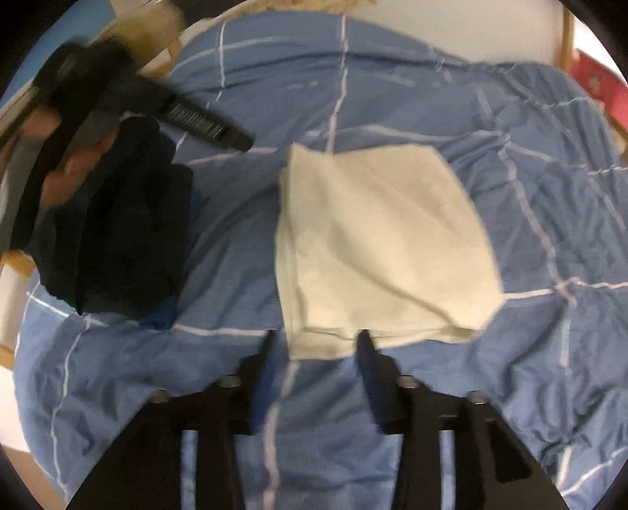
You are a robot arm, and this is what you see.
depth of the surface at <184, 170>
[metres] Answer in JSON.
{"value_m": 0.250}
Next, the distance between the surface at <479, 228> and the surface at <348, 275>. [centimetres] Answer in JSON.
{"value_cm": 15.9}
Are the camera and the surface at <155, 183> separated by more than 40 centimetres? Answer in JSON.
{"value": false}
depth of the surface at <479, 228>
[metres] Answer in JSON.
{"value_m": 0.220}
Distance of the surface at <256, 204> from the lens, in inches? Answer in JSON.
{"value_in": 11.1}
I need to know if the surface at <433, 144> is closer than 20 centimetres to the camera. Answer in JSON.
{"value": false}
